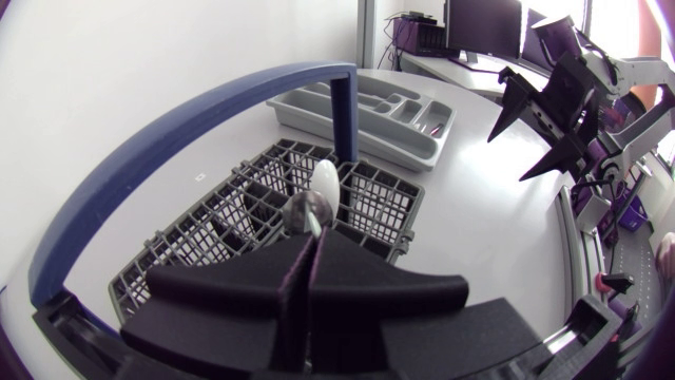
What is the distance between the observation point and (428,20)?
1075 mm

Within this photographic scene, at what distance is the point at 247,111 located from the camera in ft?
1.907

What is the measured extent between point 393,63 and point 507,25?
0.818 metres

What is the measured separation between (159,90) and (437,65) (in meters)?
1.160

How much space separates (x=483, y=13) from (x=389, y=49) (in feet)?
2.137

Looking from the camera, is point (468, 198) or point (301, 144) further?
point (468, 198)

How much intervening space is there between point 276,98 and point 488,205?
460 millimetres

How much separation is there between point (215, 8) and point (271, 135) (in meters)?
0.435

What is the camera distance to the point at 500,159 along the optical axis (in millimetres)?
411

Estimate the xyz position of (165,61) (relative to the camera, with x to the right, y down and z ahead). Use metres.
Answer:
(-0.411, -0.279, 0.455)

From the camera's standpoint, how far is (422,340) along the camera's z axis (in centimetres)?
3.3

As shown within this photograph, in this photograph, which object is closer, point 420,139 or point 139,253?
point 139,253

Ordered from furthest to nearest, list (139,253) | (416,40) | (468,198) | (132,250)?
1. (416,40)
2. (468,198)
3. (132,250)
4. (139,253)

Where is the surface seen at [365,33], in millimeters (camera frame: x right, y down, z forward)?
(147, -542, 814)

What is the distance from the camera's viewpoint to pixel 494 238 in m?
0.270

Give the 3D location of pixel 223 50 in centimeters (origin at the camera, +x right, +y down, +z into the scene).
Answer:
(-31.0, -36.2, 59.5)

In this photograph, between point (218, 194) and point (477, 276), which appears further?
point (477, 276)

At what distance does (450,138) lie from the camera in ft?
1.545

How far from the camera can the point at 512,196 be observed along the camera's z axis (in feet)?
1.077

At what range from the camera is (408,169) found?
388mm

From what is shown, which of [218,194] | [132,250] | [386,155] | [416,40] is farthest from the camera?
[416,40]

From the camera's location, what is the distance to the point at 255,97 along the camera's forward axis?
0.290 ft

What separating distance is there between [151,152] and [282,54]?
34.52 inches
